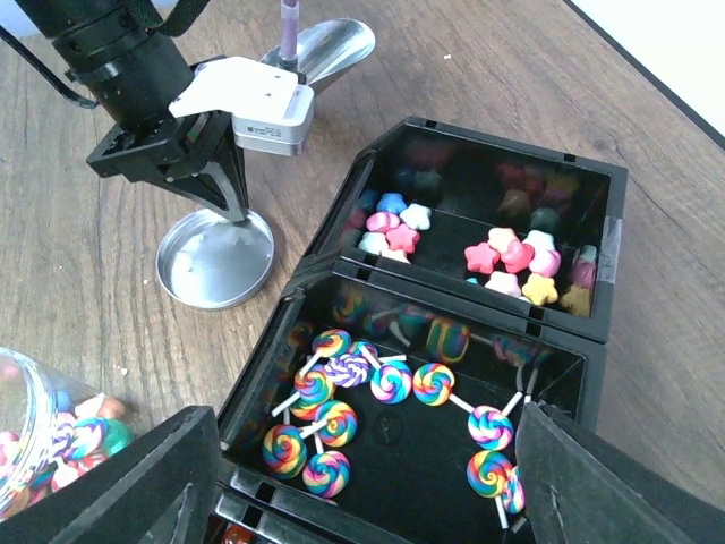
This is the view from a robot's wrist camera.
Depth-wise, along the approach, the silver metal lid lies in front of the fingers by 232 mm.
To line the gripper up with the silver metal lid, it needs to move 116 mm left.
